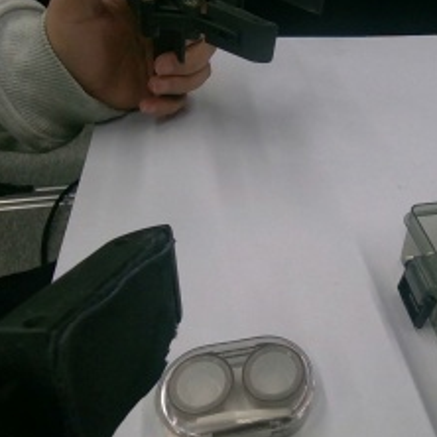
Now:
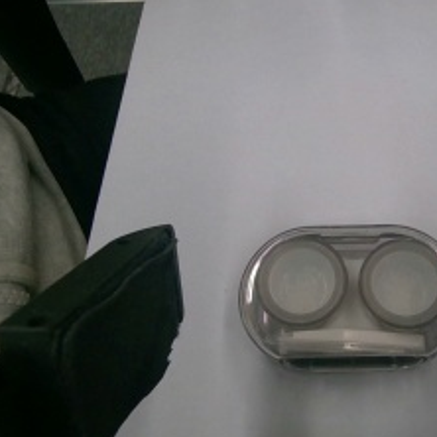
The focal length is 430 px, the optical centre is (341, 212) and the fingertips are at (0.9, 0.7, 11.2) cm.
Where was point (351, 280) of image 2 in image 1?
[236, 377]
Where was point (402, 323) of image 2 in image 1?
[274, 398]
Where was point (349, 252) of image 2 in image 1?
[234, 360]
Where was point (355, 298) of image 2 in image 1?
[240, 389]
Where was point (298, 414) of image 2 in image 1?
out of view
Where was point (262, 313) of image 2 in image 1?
[174, 411]
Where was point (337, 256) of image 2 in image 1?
[225, 363]
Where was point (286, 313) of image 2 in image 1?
[191, 407]
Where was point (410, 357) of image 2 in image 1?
[281, 418]
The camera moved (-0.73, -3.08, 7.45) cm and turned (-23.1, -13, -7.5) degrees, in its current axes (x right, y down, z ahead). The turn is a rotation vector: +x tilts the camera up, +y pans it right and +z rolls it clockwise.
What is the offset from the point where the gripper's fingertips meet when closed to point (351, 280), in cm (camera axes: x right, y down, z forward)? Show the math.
In image 1: (236, 377)
Lens distortion: small
With the camera's turn undone = (236, 377) rotated by (23.1, 13, 7.5) degrees = (332, 186)
Shift in y = 186 - 280 = -94 px
Pixels from centre = 186 - 212 = -26 px
Depth = (focal length * move down - pixels from centre * move ahead) / shift = (430 * (-3.08) - (-26) * 7.45) / (-94) = (-1324.4 - (-193.7)) / (-94) = -1130.7 / (-94) = 12.0 cm
Right of the camera = (x - centre x) * depth / focal length = (351 - 341) * 12.0 / 430 = 0.3 cm
Down from the camera = (y - centre y) * depth / focal length = (280 - 212) * 12.0 / 430 = 1.9 cm
Offset = (right, down, depth) - fingertips = (0.3, 1.9, 12.0) - (0.9, 0.7, 11.2) = (-0.6, 1.2, 0.8) cm
Would the fingertips close on that exact spot? maybe
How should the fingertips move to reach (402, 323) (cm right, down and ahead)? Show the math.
In image 1: (274, 398)
Lens distortion: small
With the camera's turn undone = (274, 398) rotated by (23.1, 13, 7.5) degrees = (364, 210)
Shift in y = 210 - 323 = -113 px
Pixels from centre = 210 - 212 = -2 px
Depth = (focal length * move down - pixels from centre * move ahead) / shift = (430 * (-3.08) - (-2) * 7.45) / (-113) = (-1324.4 - (-14.9)) / (-113) = -1309.5 / (-113) = 11.6 cm
Right of the camera = (x - centre x) * depth / focal length = (402 - 341) * 11.6 / 430 = 1.6 cm
Down from the camera = (y - centre y) * depth / focal length = (323 - 212) * 11.6 / 430 = 3.0 cm
Offset = (right, down, depth) - fingertips = (1.6, 3.0, 11.6) - (0.9, 0.7, 11.2) = (0.7, 2.3, 0.4) cm
Would the fingertips close on that exact spot? no
